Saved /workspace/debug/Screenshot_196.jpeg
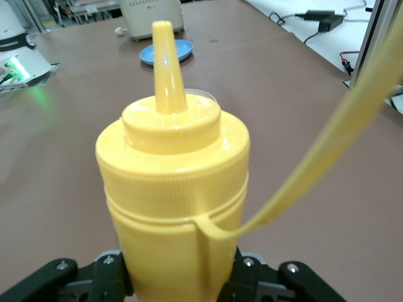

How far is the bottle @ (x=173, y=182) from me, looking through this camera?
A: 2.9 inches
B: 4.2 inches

A

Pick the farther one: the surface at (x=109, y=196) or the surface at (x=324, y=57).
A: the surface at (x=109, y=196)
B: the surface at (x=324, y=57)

B

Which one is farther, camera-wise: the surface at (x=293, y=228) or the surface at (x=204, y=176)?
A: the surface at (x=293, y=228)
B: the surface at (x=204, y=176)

A

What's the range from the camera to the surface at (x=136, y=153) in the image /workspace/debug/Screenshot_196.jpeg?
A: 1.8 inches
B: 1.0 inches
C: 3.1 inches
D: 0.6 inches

C

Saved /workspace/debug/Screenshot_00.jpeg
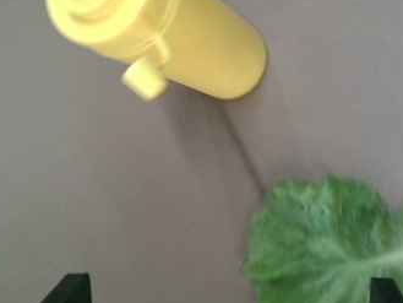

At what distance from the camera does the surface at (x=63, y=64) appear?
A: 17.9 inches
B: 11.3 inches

A

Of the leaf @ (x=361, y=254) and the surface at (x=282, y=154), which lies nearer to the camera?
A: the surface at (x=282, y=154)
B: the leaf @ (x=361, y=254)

B

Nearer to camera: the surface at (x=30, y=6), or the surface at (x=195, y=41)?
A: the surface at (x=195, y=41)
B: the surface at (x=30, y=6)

A

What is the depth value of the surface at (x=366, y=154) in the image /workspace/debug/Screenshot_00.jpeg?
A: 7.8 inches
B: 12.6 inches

B

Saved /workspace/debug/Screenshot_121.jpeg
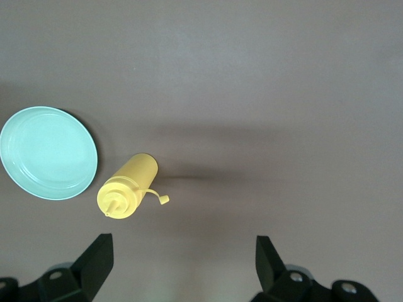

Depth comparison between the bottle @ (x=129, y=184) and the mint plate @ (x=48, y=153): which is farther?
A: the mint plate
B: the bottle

A

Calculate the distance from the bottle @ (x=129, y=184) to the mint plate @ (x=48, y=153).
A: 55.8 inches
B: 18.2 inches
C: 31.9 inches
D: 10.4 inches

D

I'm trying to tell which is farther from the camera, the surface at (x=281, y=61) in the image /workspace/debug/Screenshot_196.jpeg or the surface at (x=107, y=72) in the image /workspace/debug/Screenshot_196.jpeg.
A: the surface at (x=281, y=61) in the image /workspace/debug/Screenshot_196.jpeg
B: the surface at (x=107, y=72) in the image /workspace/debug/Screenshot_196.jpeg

B

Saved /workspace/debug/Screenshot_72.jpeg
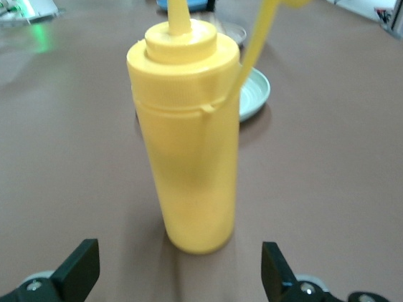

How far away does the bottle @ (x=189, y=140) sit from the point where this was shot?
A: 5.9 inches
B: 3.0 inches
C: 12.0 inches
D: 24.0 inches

A

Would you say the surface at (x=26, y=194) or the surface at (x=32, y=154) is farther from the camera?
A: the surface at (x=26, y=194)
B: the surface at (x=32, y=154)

B

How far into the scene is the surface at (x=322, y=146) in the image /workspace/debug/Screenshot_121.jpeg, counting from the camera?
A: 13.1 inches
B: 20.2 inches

B

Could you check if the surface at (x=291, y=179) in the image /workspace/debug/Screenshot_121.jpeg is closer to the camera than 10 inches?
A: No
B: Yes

A

